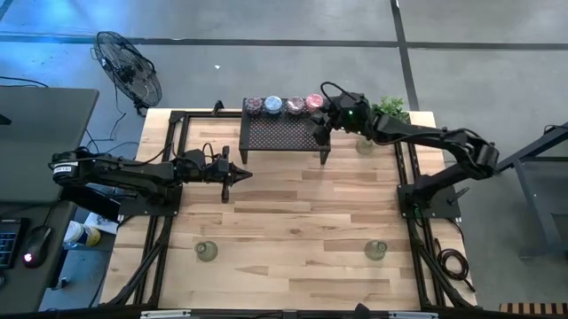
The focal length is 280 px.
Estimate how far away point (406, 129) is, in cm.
74.5
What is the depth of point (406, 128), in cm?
74.8
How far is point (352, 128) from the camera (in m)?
0.832
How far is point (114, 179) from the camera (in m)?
0.796
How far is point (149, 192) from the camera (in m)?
0.884
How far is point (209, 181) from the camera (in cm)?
88.5
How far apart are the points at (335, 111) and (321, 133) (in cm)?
7.6
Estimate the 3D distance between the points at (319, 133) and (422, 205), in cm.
43.1
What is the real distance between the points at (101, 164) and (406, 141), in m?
0.792
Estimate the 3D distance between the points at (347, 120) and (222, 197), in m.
0.441
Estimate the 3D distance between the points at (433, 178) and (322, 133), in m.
0.368
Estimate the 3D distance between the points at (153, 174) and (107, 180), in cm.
11.8
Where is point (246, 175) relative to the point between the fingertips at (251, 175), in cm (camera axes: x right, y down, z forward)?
-1.6, -0.1, -1.4
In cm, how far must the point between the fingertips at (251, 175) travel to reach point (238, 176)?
4.9
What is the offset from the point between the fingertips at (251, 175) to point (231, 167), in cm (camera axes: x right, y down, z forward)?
-6.3, -2.7, -2.3
